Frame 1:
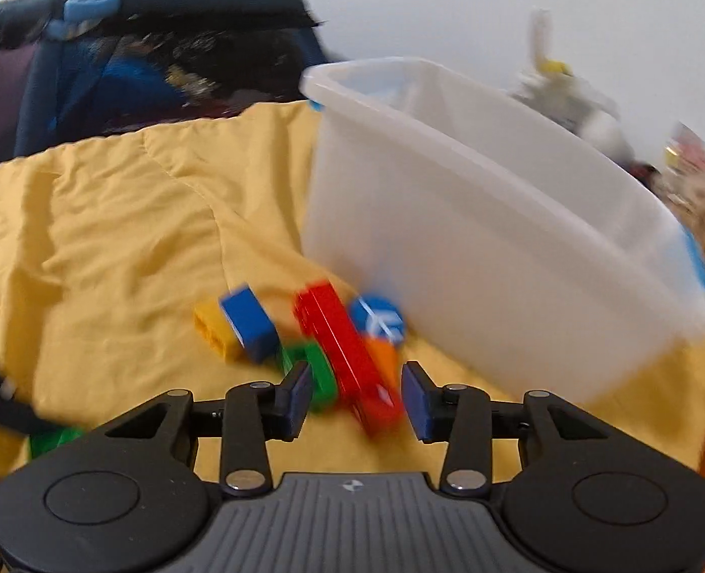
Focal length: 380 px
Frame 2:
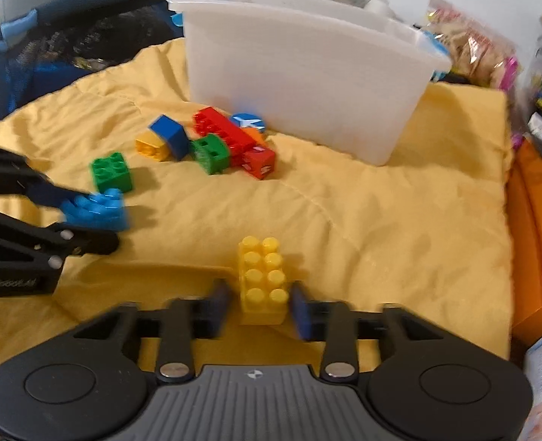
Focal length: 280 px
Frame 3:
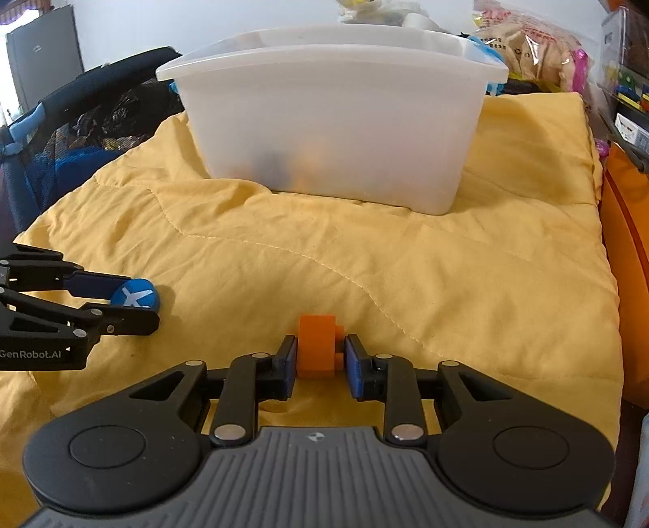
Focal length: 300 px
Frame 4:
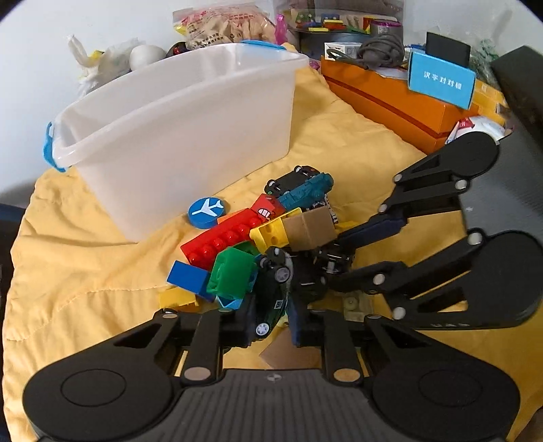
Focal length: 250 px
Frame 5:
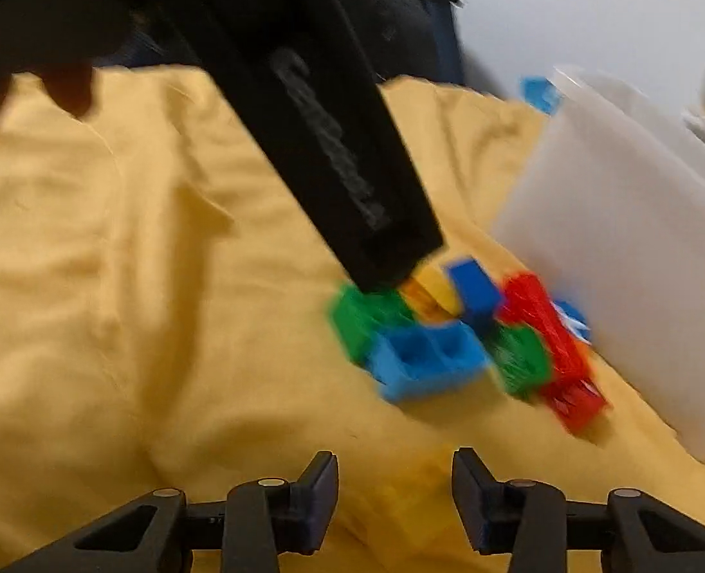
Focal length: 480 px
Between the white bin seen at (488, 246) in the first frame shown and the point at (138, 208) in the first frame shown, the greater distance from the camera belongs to the point at (138, 208) in the first frame shown.
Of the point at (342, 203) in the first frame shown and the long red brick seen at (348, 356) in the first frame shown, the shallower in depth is the long red brick seen at (348, 356) in the first frame shown.
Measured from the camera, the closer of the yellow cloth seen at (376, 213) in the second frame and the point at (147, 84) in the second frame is the yellow cloth seen at (376, 213) in the second frame.
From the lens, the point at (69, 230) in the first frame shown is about 209 millimetres away.
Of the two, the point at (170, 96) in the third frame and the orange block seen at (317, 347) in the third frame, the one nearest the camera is the orange block seen at (317, 347) in the third frame.
